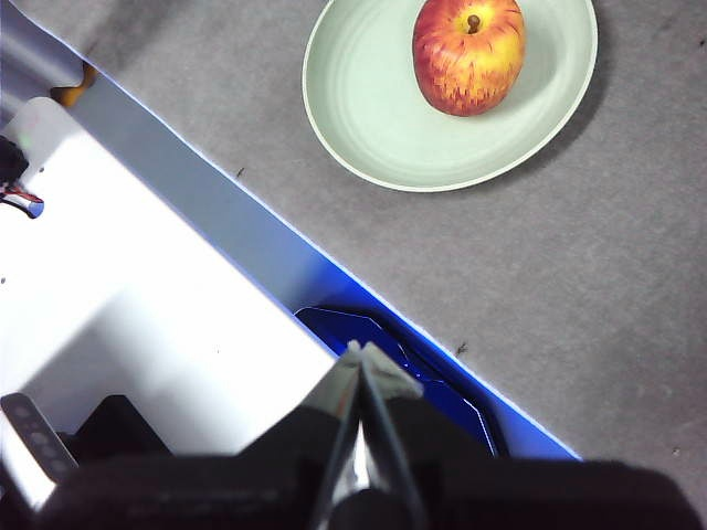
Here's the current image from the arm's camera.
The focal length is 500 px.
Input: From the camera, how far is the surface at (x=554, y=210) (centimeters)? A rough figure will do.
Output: 32 centimeters
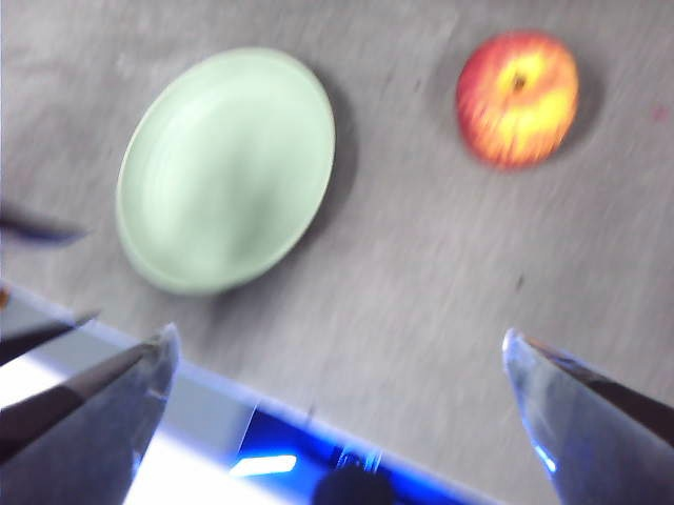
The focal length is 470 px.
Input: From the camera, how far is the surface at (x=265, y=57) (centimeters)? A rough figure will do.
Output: 39 centimeters
